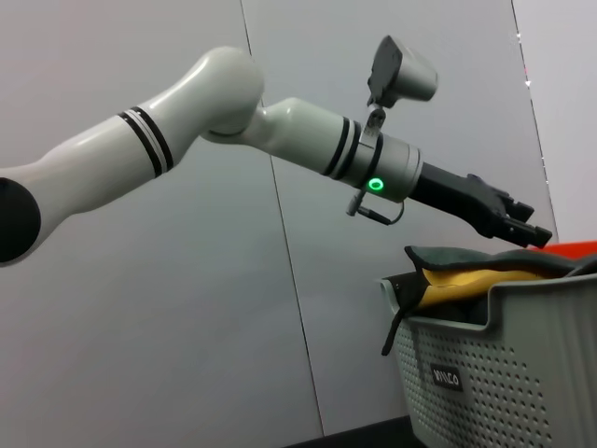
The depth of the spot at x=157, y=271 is 718 mm.
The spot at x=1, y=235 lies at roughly 371 mm from the camera.
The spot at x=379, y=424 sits 752 mm from the camera.
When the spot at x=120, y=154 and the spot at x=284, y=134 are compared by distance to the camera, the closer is the spot at x=120, y=154.
